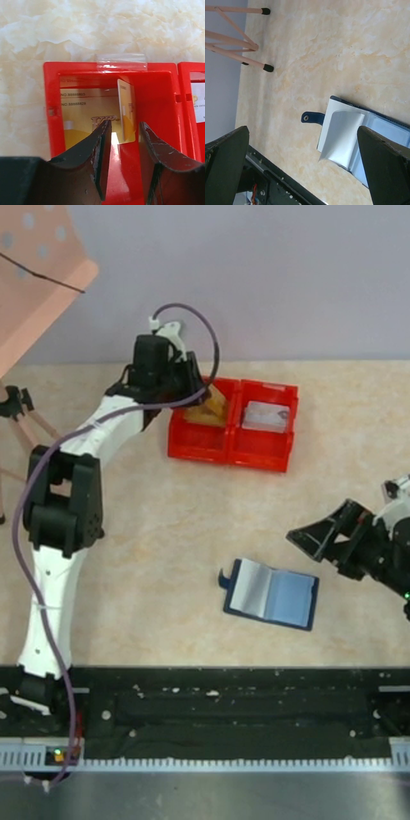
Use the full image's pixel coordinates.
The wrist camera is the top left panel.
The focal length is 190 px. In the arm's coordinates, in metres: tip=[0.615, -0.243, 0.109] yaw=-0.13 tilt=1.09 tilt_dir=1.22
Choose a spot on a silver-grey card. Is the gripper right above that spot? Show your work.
Silver-grey card: at (204, 102)
Where the gripper would land: (97, 128)
Error right in the picture ≈ 0.143 m
Error up in the picture ≈ 0.037 m
Picture right, in the arm's axes = (cos(yaw), sin(yaw)) = (cos(-0.13), sin(-0.13)) = (0.992, -0.130)
Picture up, in the arm's axes = (-sin(yaw), cos(yaw)) = (0.130, 0.992)
Move = error right * picture right + error up * picture up = 0.143 * (0.992, -0.130) + 0.037 * (0.130, 0.992) = (0.147, 0.018) m
Target = tip + move = (0.615, -0.243) + (0.147, 0.018) = (0.762, -0.225) m
Length of the move = sqrt(0.147^2 + 0.018^2) = 0.148 m
Lined up (within 0.02 m)? 0.148 >= 0.02, so no
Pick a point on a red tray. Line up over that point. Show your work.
Red tray: at (155, 102)
Where the gripper would land: (97, 128)
Error right in the picture ≈ 0.049 m
Error up in the picture ≈ 0.027 m
Picture right, in the arm's axes = (cos(yaw), sin(yaw)) = (cos(-0.13), sin(-0.13)) = (0.992, -0.130)
Picture up, in the arm's axes = (-sin(yaw), cos(yaw)) = (0.130, 0.992)
Move = error right * picture right + error up * picture up = 0.049 * (0.992, -0.130) + 0.027 * (0.130, 0.992) = (0.052, 0.020) m
Target = tip + move = (0.615, -0.243) + (0.052, 0.020) = (0.667, -0.223) m
Length of the move = sqrt(0.052^2 + 0.020^2) = 0.056 m
Already lined up (within 0.02 m)? 0.056 >= 0.02, so no
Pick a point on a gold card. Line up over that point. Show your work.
Gold card: at (126, 107)
Where the gripper would land: (97, 128)
Error right in the picture ≈ 0.018 m
Error up in the picture ≈ 0.022 m
Picture right, in the arm's axes = (cos(yaw), sin(yaw)) = (cos(-0.13), sin(-0.13)) = (0.992, -0.130)
Picture up, in the arm's axes = (-sin(yaw), cos(yaw)) = (0.130, 0.992)
Move = error right * picture right + error up * picture up = 0.018 * (0.992, -0.130) + 0.022 * (0.130, 0.992) = (0.021, 0.019) m
Target = tip + move = (0.615, -0.243) + (0.021, 0.019) = (0.636, -0.224) m
Length of the move = sqrt(0.021^2 + 0.019^2) = 0.028 m
Already lined up (within 0.02 m)? 0.028 >= 0.02, so no
